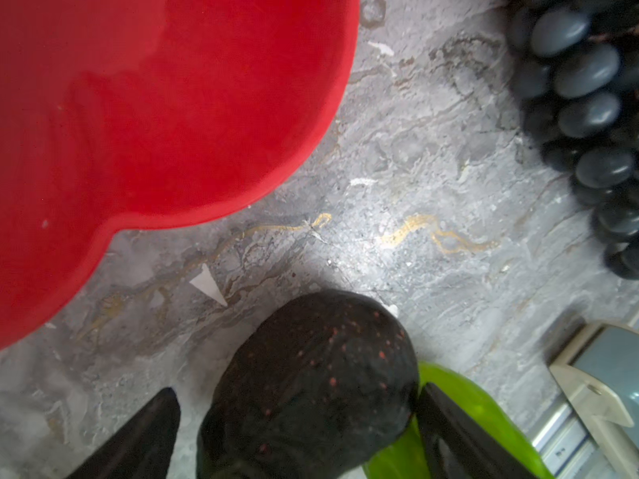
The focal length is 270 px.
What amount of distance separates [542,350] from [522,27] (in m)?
0.173

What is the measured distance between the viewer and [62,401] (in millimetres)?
101

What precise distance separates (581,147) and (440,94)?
2.83 inches

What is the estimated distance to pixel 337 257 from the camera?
0.130 meters

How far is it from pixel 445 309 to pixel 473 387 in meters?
0.039

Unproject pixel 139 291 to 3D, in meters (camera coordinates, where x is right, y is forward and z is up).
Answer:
(-0.074, 0.105, -0.020)

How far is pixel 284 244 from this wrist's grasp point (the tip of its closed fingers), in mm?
57

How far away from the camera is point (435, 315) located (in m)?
0.153

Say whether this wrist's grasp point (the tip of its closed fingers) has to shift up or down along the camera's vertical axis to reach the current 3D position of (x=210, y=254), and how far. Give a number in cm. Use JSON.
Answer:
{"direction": "up", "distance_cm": 4.6}

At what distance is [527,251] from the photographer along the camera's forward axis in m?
0.168

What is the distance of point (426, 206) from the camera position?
0.465 ft

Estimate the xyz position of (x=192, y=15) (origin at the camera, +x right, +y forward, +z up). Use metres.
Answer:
(-0.045, 0.093, 0.074)

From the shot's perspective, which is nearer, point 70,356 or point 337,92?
point 337,92

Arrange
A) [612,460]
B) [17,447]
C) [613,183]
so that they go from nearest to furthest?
[17,447], [613,183], [612,460]

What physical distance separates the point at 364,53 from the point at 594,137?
11.1 centimetres

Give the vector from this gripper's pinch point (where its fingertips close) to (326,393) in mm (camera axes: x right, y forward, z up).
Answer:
(10, -14, 9)

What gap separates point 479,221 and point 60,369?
20.7 centimetres

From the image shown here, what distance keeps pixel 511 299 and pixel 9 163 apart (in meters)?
0.238

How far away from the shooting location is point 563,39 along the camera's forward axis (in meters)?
0.114

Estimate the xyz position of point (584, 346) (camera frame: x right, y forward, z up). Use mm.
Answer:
(160, 175, -61)

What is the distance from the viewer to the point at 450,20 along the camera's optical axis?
13.1cm

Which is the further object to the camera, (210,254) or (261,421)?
(210,254)

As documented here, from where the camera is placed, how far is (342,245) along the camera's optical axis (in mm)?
130

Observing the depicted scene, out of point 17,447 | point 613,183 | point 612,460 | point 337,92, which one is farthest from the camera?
point 612,460

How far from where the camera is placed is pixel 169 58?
9.3cm

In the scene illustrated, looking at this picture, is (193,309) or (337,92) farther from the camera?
(193,309)

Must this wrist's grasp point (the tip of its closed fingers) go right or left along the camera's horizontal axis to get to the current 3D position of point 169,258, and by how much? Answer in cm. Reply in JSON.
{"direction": "left", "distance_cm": 5.5}
